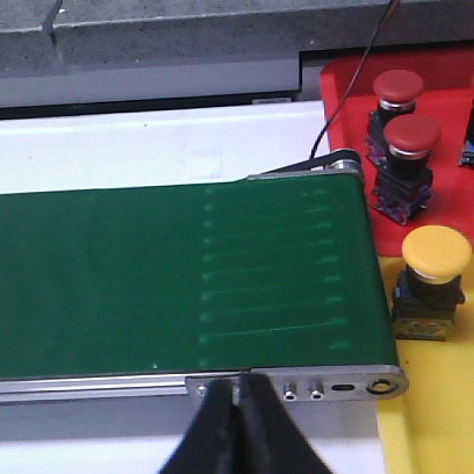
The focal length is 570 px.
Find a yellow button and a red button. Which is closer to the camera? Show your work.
Yellow button: pixel (437, 250), depth: about 32.3 cm
Red button: pixel (395, 86), depth: about 43.2 cm
Depths: 32.3 < 43.2
Closer: yellow button
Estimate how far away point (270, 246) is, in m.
0.349
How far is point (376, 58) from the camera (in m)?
0.529
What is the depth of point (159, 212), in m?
0.377
